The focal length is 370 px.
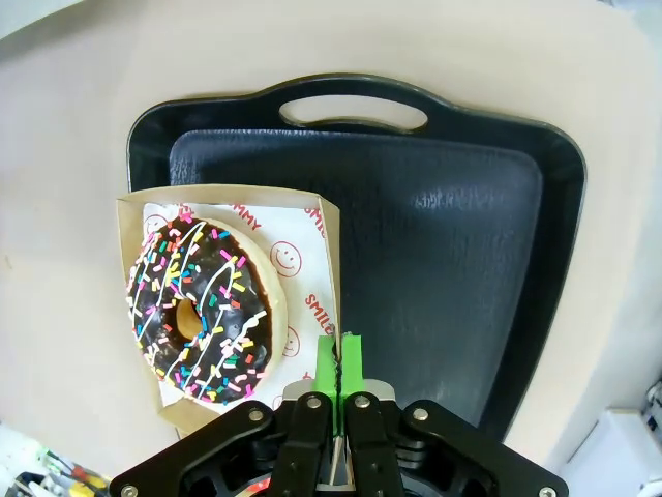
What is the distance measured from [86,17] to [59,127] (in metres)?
0.095

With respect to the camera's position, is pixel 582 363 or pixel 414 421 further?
pixel 582 363

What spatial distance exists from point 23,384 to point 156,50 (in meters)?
0.484

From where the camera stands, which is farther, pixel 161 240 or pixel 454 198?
pixel 454 198

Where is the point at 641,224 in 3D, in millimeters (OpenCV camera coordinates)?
(234, -25, 214)

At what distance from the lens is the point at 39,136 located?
0.800 feet

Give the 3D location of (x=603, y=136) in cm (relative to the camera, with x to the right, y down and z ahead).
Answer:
(18.4, -8.2, 19.8)

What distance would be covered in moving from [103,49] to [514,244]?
0.328 meters

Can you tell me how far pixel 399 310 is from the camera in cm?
25.6

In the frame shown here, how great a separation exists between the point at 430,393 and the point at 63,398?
43.5cm

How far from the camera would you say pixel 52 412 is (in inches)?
15.30

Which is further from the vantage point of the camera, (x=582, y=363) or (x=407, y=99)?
(x=582, y=363)

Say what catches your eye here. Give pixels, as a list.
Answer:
- dark purple sprinkled donut (202, 312)
- cardboard box (316, 217)

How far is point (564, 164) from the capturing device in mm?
193

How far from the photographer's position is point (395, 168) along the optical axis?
0.729 feet

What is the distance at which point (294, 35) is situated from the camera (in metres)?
0.203

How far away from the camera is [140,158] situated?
218 mm

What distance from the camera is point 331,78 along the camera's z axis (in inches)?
6.95
